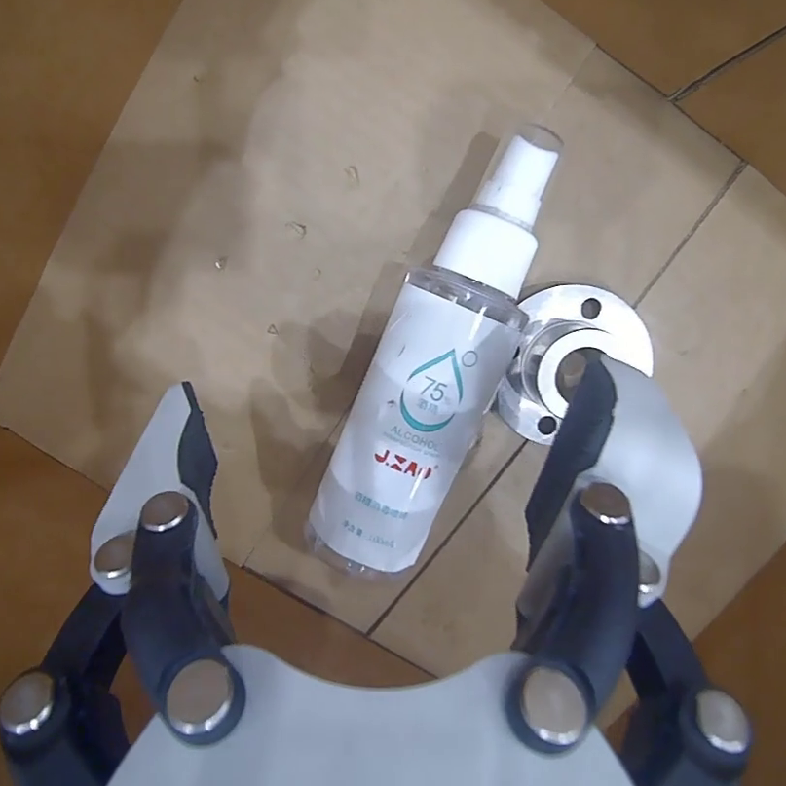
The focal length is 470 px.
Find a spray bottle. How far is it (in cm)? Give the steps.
Location: (449, 343)
Edge pixels: (387, 326), (503, 373)
Size in the image = √((503 − 387)² + (373 − 326)²) = 125 px
Physical size ≈ 3.6 cm
Depth = focal length × physical size ÷ size in the image = 470 × 3.6 ÷ 125 = 13.5 cm
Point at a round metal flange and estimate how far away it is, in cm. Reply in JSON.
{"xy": [575, 321], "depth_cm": 14.9}
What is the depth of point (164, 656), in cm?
6.4
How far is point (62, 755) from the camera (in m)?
0.06
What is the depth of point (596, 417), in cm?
9.6
